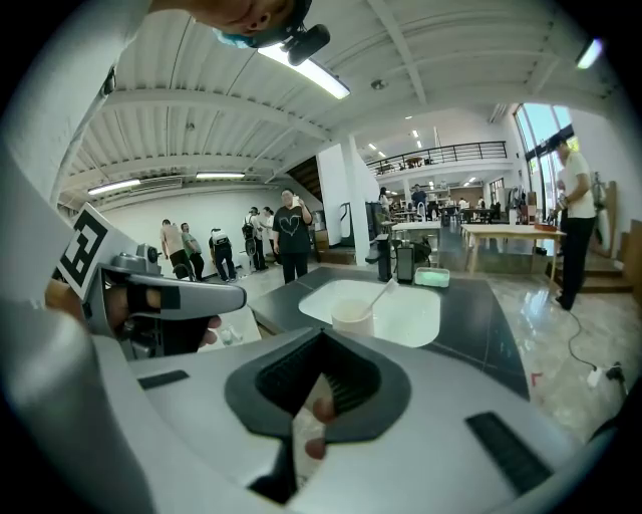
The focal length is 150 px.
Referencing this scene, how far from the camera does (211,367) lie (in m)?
0.05

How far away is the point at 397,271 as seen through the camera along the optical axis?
1.701 feet

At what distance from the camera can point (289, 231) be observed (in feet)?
5.12

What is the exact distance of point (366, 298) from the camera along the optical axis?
509mm

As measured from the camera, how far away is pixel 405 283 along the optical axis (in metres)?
0.50

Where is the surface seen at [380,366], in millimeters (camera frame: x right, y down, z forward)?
(26, 51, 57)

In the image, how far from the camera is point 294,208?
1.52 meters

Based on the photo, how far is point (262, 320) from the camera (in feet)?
1.55

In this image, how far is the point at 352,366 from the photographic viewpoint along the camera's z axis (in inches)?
2.87

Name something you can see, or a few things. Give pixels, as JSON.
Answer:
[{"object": "white toothbrush", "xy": [381, 294]}, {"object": "cup", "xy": [352, 316]}]
